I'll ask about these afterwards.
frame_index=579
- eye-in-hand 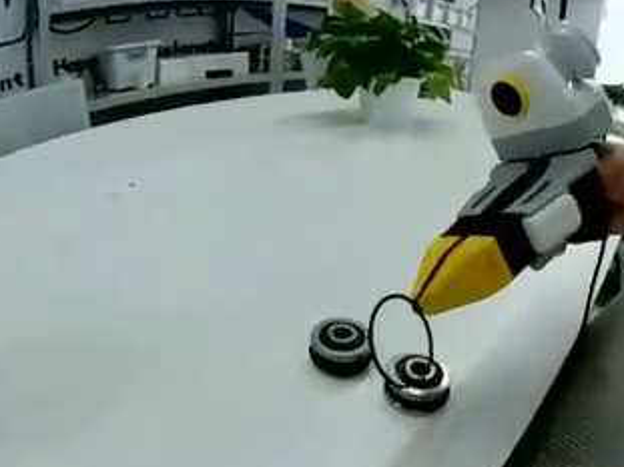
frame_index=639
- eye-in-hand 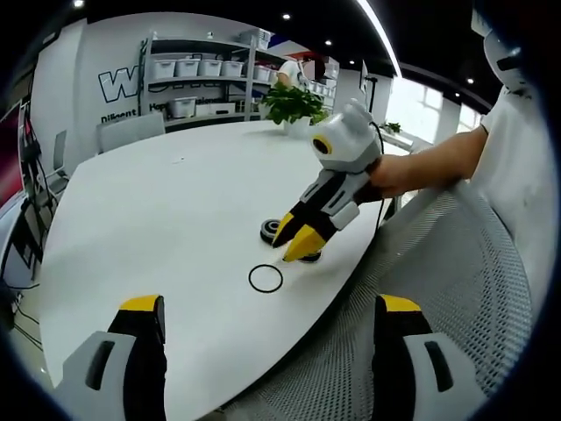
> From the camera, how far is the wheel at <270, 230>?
0.282m.
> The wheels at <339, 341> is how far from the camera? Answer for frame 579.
0.272m.
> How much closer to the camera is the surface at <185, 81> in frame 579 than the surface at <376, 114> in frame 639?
1.770m.
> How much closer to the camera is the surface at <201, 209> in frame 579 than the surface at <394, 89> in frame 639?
3.036m.
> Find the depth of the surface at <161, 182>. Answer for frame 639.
0.414m.
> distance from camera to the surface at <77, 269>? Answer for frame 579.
0.394m.
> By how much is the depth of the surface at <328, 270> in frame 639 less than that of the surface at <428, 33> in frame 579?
0.669m.
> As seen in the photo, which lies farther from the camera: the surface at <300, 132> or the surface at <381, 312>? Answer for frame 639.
The surface at <300, 132>.
